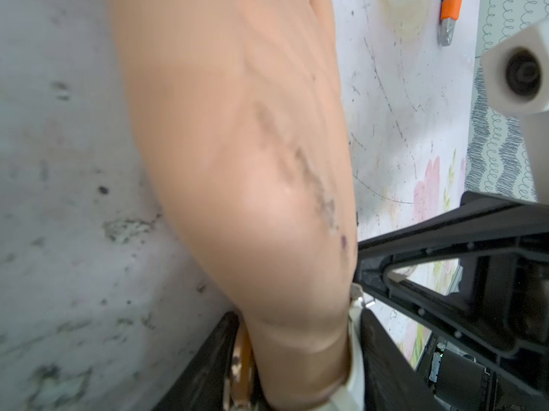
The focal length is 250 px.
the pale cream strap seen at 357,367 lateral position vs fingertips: Right by 1.8 cm
